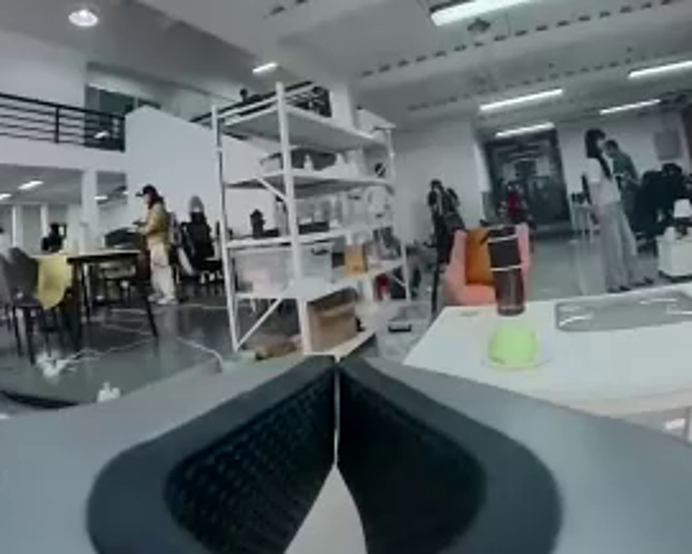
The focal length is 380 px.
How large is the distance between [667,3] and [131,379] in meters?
5.84

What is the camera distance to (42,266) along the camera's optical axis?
2.68 metres

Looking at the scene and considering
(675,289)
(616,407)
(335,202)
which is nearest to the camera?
(616,407)

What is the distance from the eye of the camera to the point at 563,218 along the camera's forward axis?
16.686 ft

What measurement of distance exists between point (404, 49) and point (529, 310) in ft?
12.19

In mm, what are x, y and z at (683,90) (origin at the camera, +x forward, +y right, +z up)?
(3991, 4848, 2290)

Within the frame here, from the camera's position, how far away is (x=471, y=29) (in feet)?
8.60

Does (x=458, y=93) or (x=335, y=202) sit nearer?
(x=335, y=202)

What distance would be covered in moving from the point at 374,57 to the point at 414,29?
735 mm

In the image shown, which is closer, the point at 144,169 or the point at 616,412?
the point at 616,412

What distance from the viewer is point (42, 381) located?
80.12 inches

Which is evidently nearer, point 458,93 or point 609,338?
point 609,338

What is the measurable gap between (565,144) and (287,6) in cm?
435.4

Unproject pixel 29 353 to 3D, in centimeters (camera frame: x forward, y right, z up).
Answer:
(245.9, -229.7, -69.9)

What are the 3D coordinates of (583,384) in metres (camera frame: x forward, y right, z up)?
(0.631, 0.406, -0.204)

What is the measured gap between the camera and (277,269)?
2.53 meters

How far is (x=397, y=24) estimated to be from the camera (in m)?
3.16

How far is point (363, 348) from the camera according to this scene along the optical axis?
315.0cm

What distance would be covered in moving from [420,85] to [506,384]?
4.75 metres

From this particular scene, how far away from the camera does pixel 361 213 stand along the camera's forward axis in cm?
341.4

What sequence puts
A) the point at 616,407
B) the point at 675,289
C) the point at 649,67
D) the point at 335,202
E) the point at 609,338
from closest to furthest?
the point at 616,407 < the point at 609,338 < the point at 675,289 < the point at 335,202 < the point at 649,67

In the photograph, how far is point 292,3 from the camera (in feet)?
8.52

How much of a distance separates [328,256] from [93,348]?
1.99 meters
